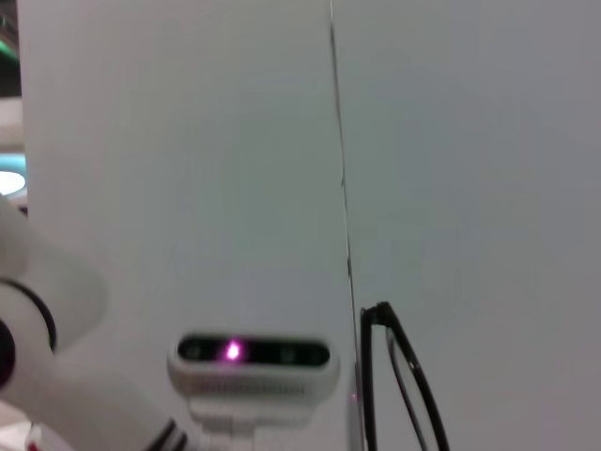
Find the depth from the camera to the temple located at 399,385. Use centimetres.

The camera is 71.0 centimetres from the temple located at 399,385.

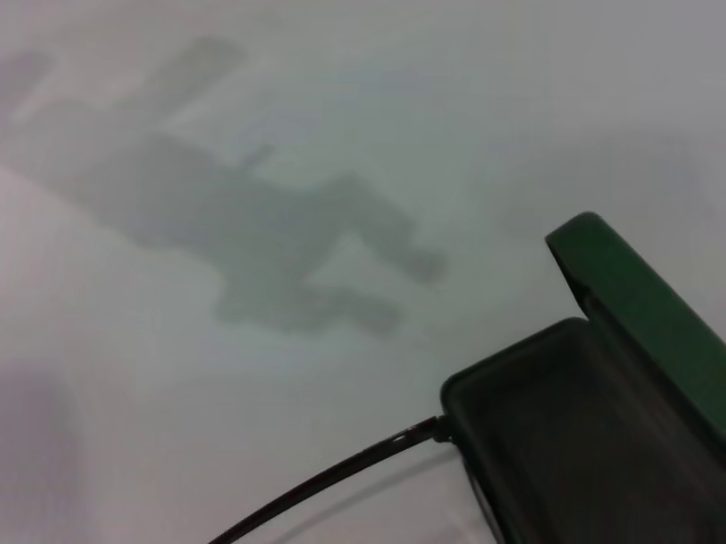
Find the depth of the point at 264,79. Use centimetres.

The camera is 45.7 centimetres from the point at 264,79.

